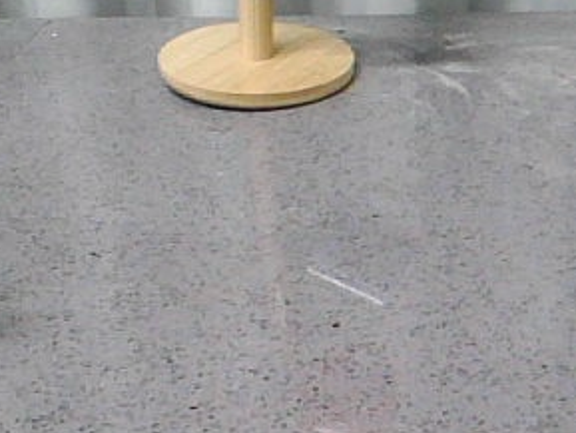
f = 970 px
**Question:** The spot at pixel x=455, y=256 and the spot at pixel x=146, y=46: distance (cm)? Tell me briefly.
**Answer:** Around 34.7 cm.

**Question:** Depth-wise, how much farther is the spot at pixel x=146, y=46 than the spot at pixel x=531, y=268 (cm)? Tell me briefly.
**Answer:** About 28.2 cm further away.

**Question:** Which is closest to the camera between the spot at pixel x=573, y=418 and the spot at pixel x=459, y=200? Tell me briefly.
**Answer:** the spot at pixel x=573, y=418

**Question:** Straight-line distance, the spot at pixel x=573, y=418 to the spot at pixel x=459, y=200 (cm)? Tell me briefly.
**Answer:** Around 16.7 cm, point to point.

**Question:** Estimate depth: the spot at pixel x=455, y=256. I need it in cm. Tell me briefly.
**Answer:** 42.6 cm or so.

**Question:** How much is the distance from the spot at pixel x=531, y=268 to the spot at pixel x=433, y=82 (cm)? Answer in a sentence.
**Answer:** They're about 22.7 cm apart.

